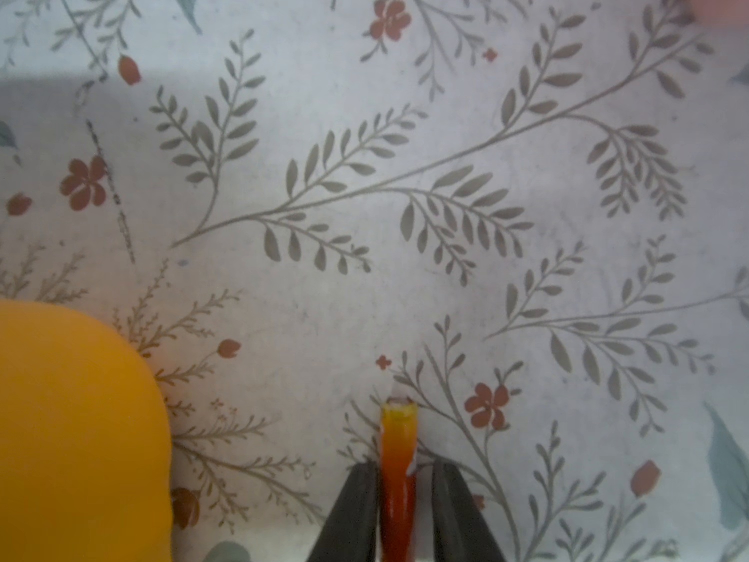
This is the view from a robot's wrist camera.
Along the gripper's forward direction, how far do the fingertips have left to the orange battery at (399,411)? roughly 7 mm
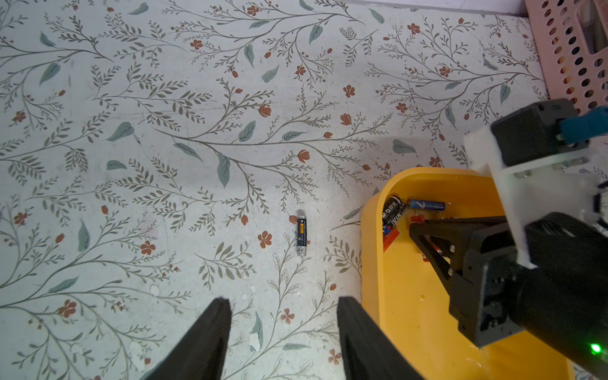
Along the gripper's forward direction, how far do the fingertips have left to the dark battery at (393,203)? roughly 147 mm
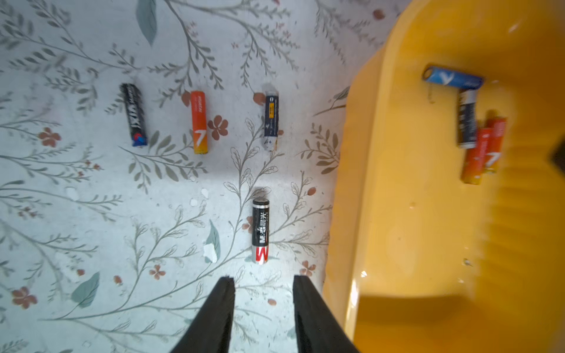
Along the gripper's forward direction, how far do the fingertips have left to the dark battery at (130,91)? roughly 93 mm
